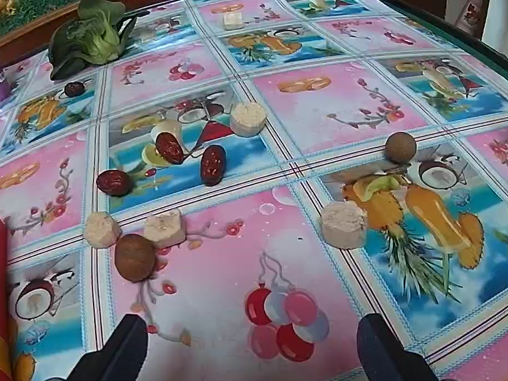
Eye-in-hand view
Planning a pinch grasp: is the brown round fruit at (136, 257) narrower than the 6 cm finger gap? Answer in JSON. Answer: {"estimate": true}
